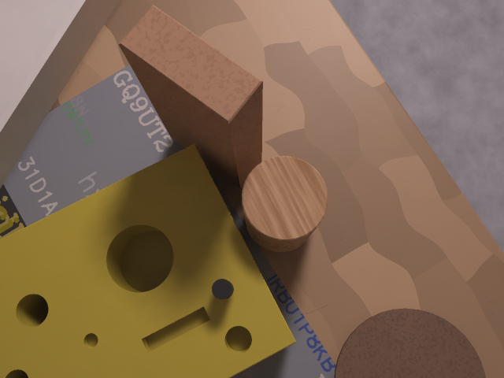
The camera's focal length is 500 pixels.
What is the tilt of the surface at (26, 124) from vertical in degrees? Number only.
0
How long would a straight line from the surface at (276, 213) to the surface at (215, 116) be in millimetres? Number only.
77
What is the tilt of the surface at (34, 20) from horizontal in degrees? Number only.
0
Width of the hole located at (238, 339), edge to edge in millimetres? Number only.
15
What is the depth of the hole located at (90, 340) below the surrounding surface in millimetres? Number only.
6
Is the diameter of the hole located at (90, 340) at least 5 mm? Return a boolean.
True
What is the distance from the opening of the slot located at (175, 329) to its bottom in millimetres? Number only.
8
